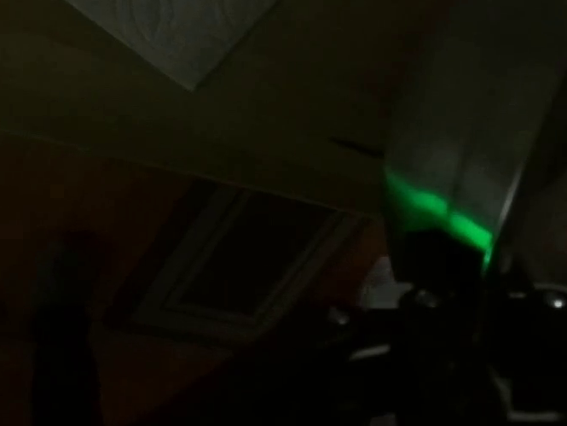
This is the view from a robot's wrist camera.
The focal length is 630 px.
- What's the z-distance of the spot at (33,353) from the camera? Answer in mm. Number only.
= 1576
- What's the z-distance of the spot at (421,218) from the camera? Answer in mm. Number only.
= 151
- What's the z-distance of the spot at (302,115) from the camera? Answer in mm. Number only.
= 322
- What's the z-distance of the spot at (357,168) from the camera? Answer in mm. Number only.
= 358
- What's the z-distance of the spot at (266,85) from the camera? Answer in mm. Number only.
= 304
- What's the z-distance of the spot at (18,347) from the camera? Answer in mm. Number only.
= 1545
